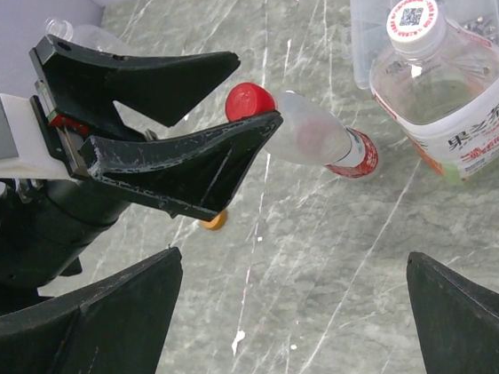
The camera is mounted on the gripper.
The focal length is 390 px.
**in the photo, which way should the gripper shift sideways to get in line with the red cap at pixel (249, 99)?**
Left.

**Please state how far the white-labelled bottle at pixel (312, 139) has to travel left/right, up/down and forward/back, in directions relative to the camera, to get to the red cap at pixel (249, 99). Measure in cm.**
4.3 centimetres left, 1.6 centimetres up, 6.6 centimetres back.

